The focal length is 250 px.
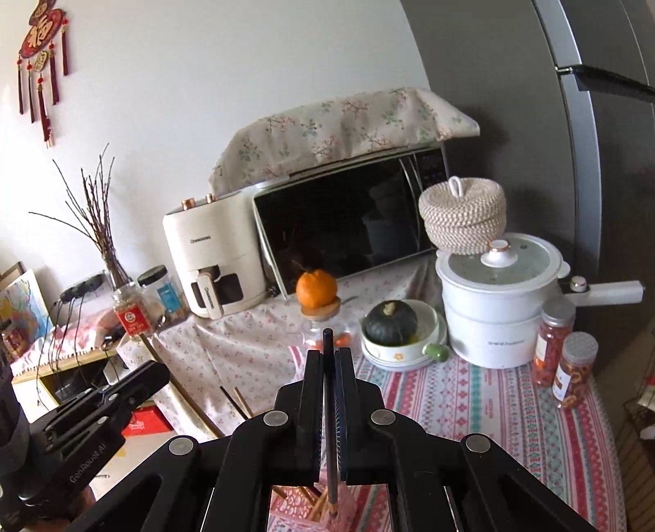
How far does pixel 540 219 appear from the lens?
0.594m

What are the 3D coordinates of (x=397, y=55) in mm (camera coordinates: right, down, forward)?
(239, -764, 816)

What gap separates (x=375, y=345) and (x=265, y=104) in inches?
30.66

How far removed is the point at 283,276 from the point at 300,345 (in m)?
0.213

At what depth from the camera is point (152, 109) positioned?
750mm

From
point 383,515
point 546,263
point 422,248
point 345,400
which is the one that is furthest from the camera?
point 422,248

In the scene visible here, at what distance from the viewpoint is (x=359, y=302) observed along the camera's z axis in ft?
2.167

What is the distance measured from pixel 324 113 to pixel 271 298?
475mm

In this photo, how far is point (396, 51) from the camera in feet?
2.660

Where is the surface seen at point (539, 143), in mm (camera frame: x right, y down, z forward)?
(475, -297, 503)

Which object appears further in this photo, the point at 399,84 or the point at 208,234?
the point at 399,84

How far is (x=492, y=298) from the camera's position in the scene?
0.401 meters

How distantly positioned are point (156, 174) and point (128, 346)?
0.546m

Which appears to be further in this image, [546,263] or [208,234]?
[208,234]

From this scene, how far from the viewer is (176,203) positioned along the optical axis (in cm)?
87.5

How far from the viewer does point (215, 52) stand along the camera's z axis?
0.724 m

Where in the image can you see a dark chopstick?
(330,409)

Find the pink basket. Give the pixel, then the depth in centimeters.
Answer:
[287, 506], 28.6 centimeters

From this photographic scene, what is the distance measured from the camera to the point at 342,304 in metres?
0.618
